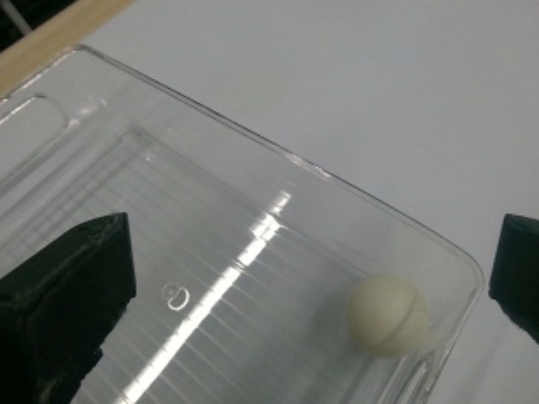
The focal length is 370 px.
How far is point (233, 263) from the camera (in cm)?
23.3
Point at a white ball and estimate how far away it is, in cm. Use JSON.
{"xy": [388, 315], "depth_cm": 16.7}
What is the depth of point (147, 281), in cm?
23.2
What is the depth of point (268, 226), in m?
0.243
